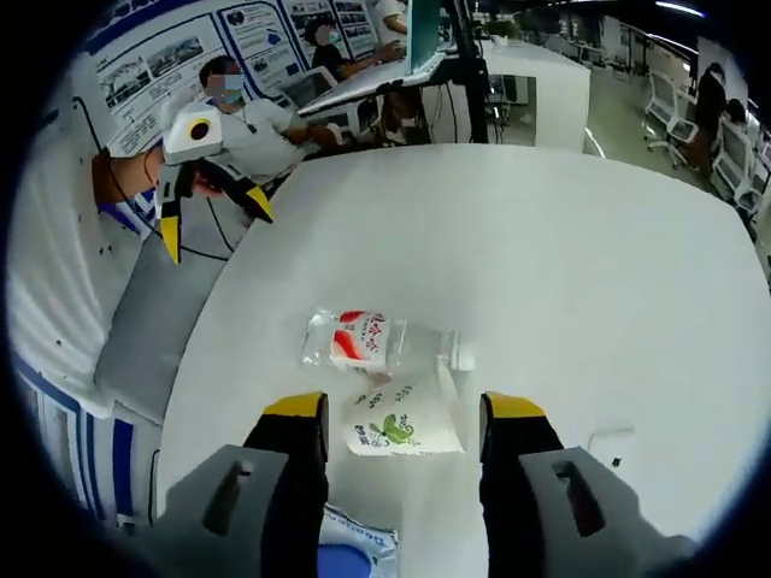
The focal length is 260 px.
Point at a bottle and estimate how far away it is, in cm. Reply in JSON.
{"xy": [368, 342], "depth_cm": 19.2}
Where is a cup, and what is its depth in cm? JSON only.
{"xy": [407, 416], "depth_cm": 14.7}
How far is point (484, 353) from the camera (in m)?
0.215
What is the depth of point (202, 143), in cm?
18.9
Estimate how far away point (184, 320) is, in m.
0.349
